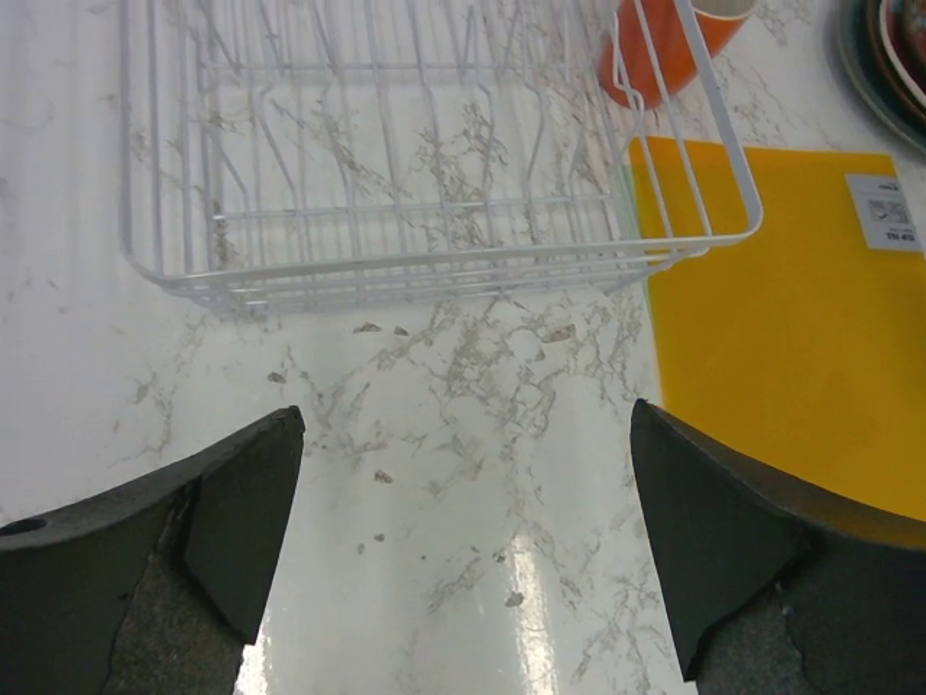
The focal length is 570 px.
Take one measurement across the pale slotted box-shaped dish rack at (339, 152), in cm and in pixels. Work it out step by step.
Actual size ≈ 36.9 cm
Opposite edges: (123, 155), (742, 155)
Size in the image = 742 − 123 = 619 px
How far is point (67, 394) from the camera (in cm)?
30.7
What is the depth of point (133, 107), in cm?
36.3
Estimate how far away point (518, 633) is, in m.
0.321
